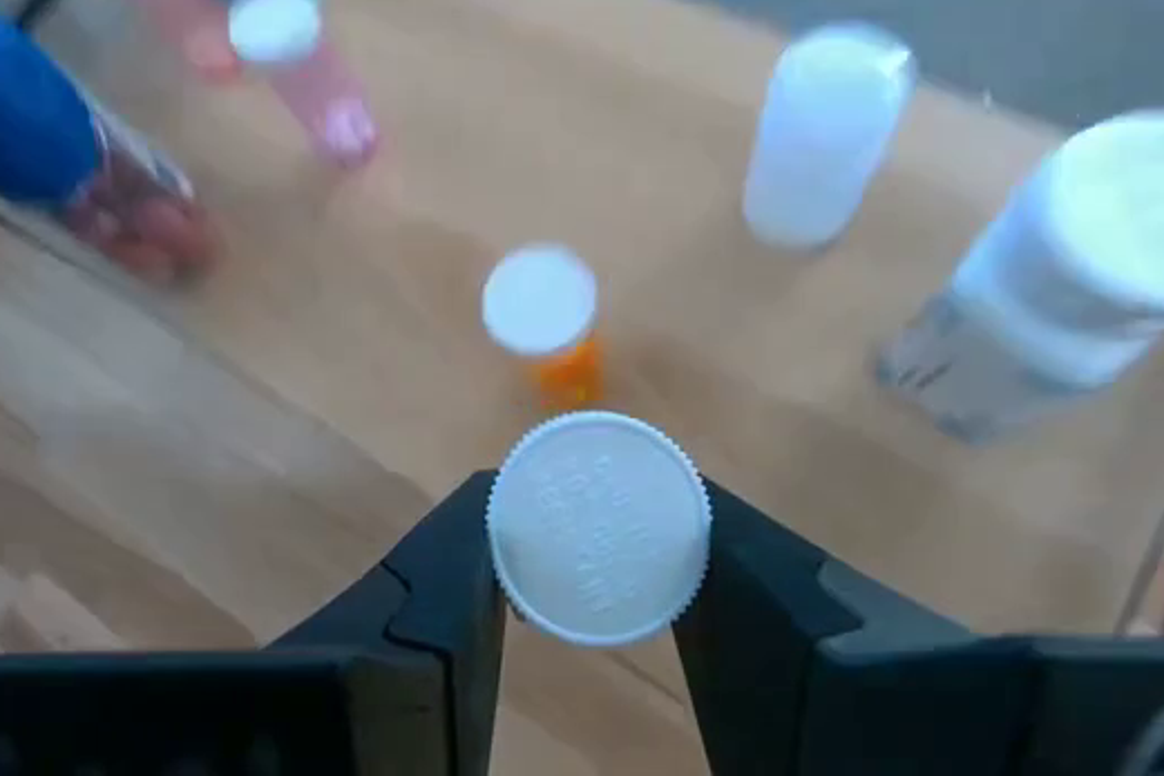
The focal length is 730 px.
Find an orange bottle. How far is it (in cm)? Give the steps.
Pixel: (541, 294)
Opposite edges: (488, 332), (593, 324)
Span in pixels = sqrt((593 - 488)**2 + (332 - 324)**2) = 105 px
True span ~ 2.4 cm
Depth = focal length * true span / span in pixels = 730 * 2.4 / 105 = 16.7 cm
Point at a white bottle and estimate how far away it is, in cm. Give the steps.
Pixel: (845, 72)
Opposite edges: (762, 109), (880, 161)
Span in pixels = sqrt((880 - 762)**2 + (161 - 109)**2) = 129 px
True span ~ 3.3 cm
Depth = focal length * true span / span in pixels = 730 * 3.3 / 129 = 18.7 cm
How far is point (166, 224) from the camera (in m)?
0.24
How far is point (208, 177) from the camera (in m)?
0.27
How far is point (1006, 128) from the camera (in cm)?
22.4
